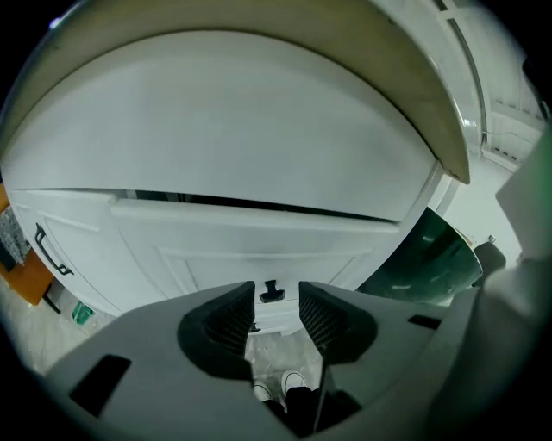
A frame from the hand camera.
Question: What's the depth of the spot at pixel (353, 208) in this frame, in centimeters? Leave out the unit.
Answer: 9.9

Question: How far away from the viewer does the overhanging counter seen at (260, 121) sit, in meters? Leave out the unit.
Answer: 0.054

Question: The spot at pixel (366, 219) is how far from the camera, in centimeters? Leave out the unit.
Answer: 12.1

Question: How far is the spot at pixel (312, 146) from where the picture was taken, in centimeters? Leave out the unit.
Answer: 6.6

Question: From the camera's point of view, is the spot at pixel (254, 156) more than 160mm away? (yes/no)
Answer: no

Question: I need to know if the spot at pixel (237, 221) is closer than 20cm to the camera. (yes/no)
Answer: yes

